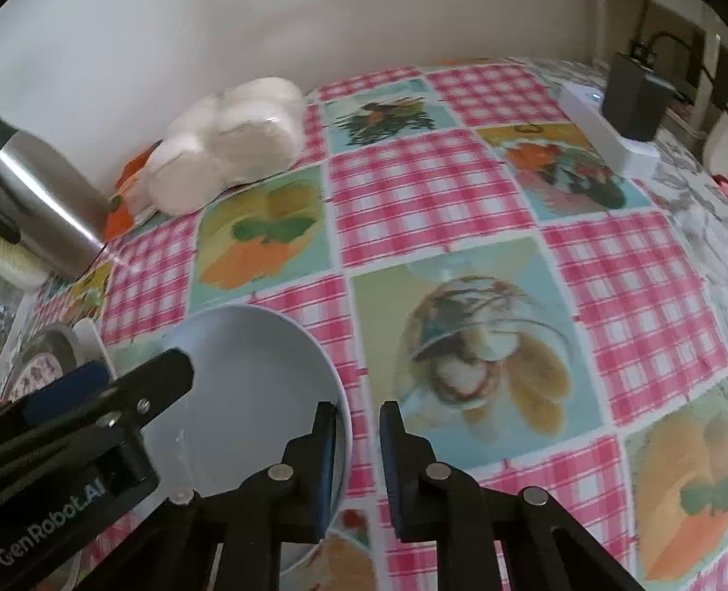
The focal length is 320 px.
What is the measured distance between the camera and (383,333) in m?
0.164

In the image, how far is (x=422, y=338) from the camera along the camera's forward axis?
6.22 inches

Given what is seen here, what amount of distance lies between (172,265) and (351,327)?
172 millimetres

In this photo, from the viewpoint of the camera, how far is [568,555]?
0.042m

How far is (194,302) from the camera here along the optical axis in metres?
0.209

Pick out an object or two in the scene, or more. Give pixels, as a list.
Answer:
- black adapter [633, 100]
- white power strip [612, 132]

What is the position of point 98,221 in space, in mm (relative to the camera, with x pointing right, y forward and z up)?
(-334, 297, 106)

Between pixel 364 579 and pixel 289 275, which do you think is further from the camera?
pixel 289 275

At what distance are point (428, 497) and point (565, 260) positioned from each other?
0.508 ft

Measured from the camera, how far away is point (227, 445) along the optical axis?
13.1 centimetres

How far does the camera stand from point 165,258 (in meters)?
0.242

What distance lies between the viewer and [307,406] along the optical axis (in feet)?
0.429

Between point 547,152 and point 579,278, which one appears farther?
point 547,152

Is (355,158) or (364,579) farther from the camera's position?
(355,158)

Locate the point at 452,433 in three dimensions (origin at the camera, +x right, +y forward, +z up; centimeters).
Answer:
(4.1, 13.3, -6.2)

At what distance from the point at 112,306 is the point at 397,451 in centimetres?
29.4

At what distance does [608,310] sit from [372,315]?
13.5cm

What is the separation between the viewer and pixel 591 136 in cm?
20.3
